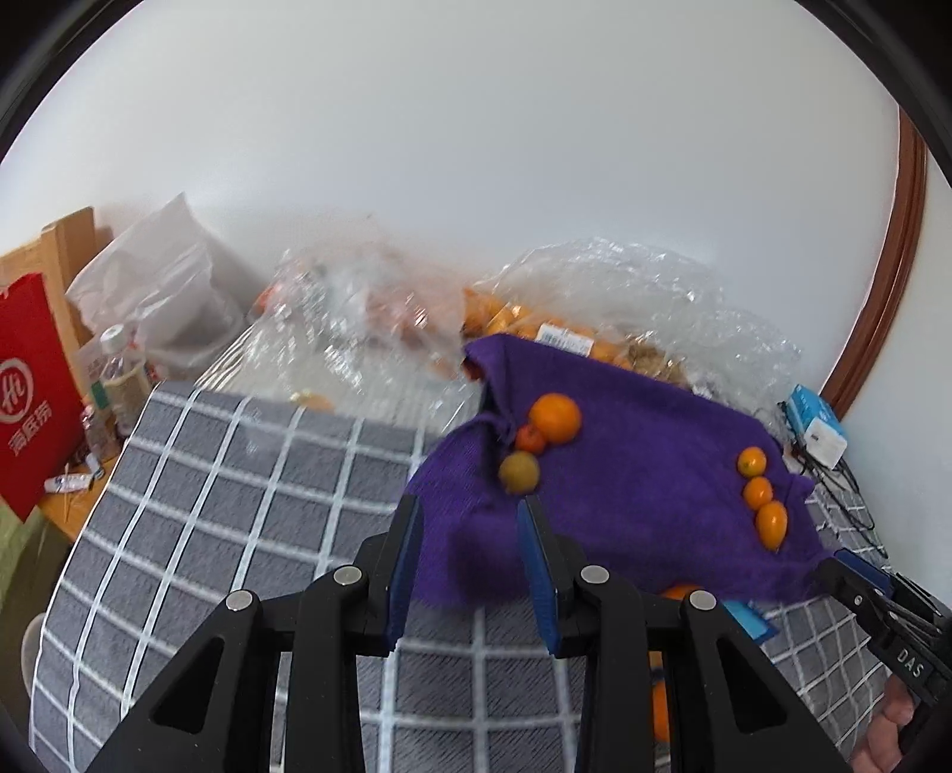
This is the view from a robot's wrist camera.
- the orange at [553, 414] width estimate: 0.04 meters.
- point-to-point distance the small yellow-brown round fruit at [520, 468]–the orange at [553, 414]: 0.06 meters.
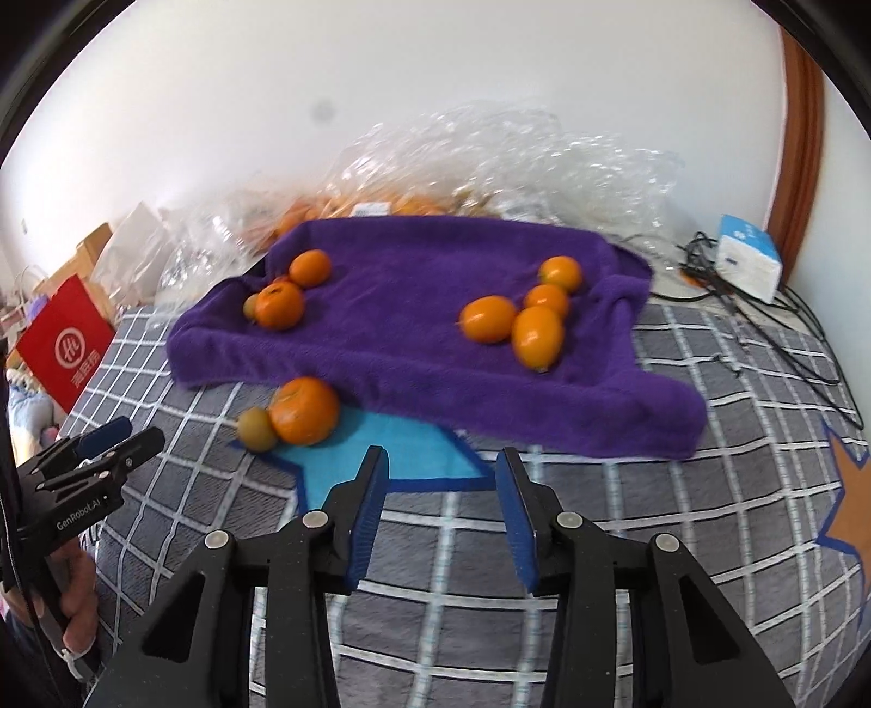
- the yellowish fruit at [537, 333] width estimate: 0.03 meters.
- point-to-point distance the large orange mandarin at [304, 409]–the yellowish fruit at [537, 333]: 0.14 meters.
